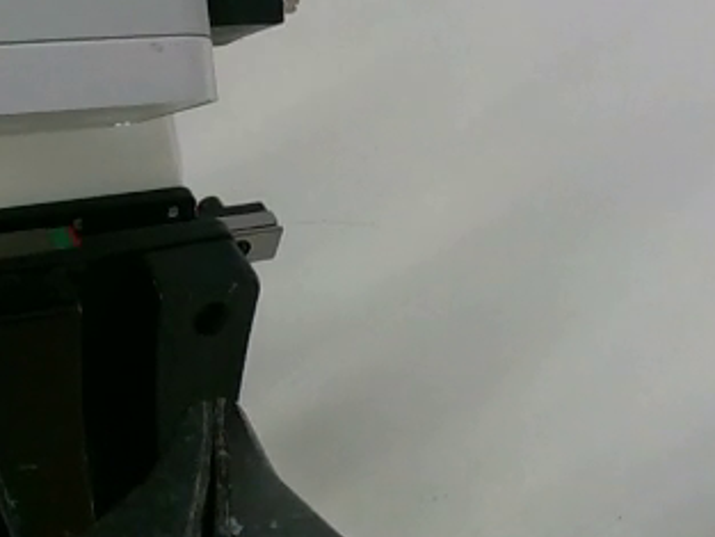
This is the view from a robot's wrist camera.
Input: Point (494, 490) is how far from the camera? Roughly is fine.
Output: About 36 cm.
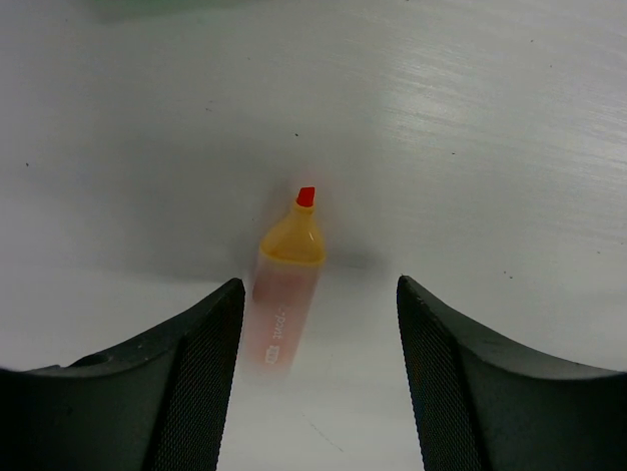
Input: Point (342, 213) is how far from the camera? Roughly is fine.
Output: About 14 cm.
